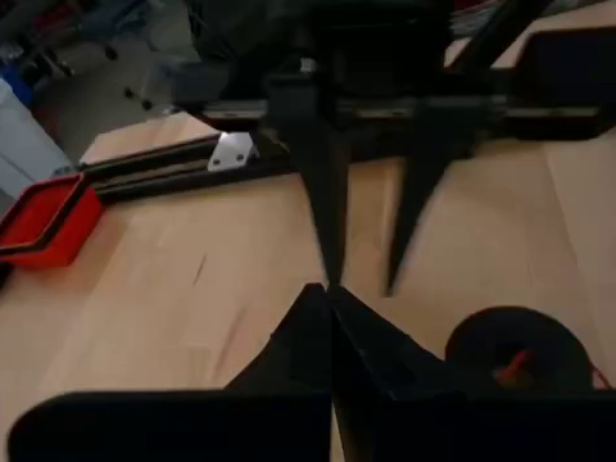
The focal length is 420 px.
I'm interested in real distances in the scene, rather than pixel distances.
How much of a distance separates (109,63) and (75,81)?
366 millimetres

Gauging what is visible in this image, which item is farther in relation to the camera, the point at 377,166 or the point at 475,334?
the point at 377,166

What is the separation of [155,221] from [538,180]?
38.4 centimetres

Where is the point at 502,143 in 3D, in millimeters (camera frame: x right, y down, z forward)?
(170, -77, 369)

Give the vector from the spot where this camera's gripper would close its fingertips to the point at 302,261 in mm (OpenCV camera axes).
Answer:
(-11, 6, 250)

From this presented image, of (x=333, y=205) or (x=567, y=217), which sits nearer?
(x=333, y=205)

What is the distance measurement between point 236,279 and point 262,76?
0.23 metres

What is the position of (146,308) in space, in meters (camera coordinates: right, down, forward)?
(-0.153, 0.074, 0.387)

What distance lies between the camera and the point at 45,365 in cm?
38.4

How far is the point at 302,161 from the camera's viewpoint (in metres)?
0.18

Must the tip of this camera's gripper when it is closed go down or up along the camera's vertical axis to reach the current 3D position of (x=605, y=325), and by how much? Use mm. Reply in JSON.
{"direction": "down", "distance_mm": 36}

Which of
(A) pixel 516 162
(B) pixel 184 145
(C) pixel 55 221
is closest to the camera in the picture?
(A) pixel 516 162

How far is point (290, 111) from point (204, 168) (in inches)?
12.81

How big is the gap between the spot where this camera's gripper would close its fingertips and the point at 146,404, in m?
0.08

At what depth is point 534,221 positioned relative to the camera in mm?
309

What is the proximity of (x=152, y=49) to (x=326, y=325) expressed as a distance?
335.8 cm

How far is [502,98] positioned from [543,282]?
163 millimetres

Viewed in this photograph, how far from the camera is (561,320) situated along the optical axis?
0.26 metres

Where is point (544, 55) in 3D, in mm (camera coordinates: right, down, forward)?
(82, -61, 146)

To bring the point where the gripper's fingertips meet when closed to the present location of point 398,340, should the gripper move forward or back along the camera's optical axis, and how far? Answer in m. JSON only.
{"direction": "back", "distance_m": 0.035}

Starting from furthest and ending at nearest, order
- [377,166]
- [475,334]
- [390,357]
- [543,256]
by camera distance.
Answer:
[377,166], [543,256], [475,334], [390,357]

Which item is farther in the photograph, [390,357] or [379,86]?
[379,86]

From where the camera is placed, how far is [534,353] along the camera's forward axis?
24.0cm

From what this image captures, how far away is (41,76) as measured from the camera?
3.70 meters

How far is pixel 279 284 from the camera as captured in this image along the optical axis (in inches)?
13.86

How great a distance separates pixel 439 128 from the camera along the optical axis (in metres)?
0.16

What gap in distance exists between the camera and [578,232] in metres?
0.29
